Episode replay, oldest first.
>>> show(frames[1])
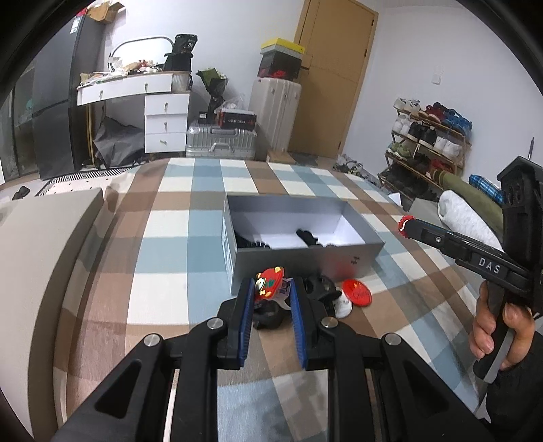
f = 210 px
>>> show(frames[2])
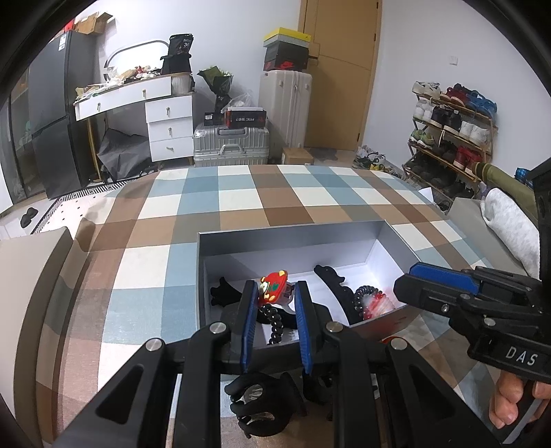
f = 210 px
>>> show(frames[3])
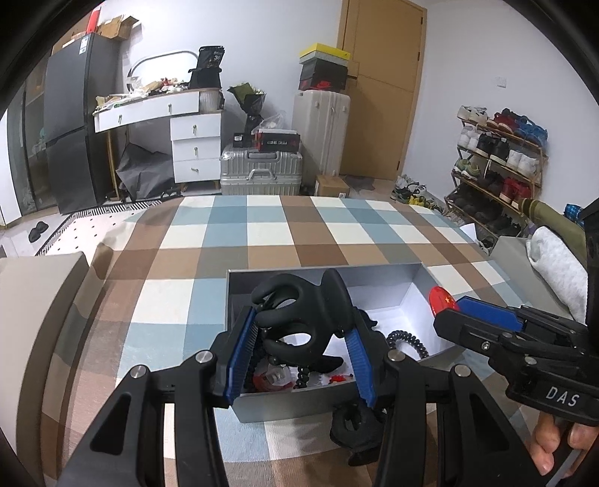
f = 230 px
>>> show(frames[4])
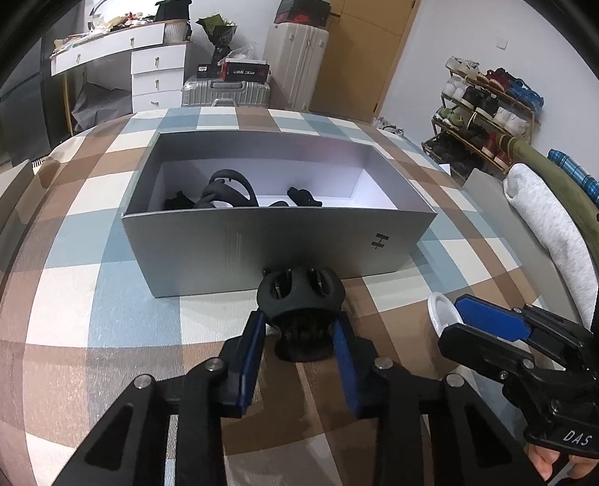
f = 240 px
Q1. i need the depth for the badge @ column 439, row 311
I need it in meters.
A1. The range from the camera to the badge @ column 439, row 311 is 0.12 meters.

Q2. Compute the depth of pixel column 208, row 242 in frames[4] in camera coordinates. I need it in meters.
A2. The image puts pixel column 208, row 242 in frames[4] at a depth of 0.11 meters.

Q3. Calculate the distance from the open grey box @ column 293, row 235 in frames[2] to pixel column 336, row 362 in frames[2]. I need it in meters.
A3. In the real scene, the open grey box @ column 293, row 235 in frames[2] and pixel column 336, row 362 in frames[2] are separated by 0.13 meters, point to point.

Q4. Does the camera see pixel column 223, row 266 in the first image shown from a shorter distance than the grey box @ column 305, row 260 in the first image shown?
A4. no

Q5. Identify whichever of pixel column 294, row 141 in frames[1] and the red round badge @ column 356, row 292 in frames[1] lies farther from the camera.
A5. From the camera's viewpoint, the farther of pixel column 294, row 141 in frames[1] and the red round badge @ column 356, row 292 in frames[1] is pixel column 294, row 141 in frames[1].

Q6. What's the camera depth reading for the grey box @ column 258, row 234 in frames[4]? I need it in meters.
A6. The camera depth at the grey box @ column 258, row 234 in frames[4] is 0.11 meters.

